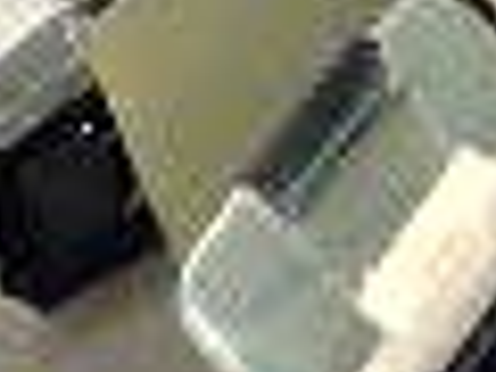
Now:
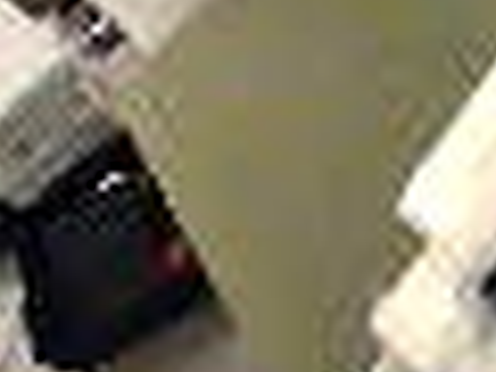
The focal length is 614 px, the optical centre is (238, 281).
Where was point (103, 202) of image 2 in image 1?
[76, 148]
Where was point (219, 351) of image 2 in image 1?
[166, 291]
